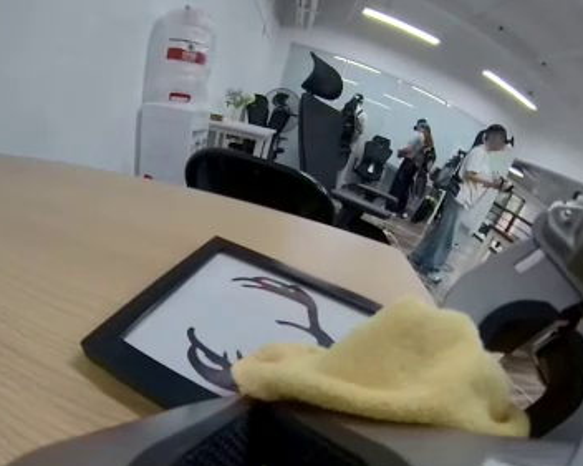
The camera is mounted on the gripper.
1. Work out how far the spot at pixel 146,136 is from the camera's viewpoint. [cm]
110.8 cm or so.
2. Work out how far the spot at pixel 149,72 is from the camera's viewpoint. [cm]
101.2 cm or so.
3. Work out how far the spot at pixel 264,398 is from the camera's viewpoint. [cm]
9.2 cm or so.
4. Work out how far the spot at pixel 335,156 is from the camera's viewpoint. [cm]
129.6 cm or so.
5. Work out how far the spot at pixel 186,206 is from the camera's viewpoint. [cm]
30.0 cm or so.
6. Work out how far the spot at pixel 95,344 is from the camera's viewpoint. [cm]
9.7 cm or so.
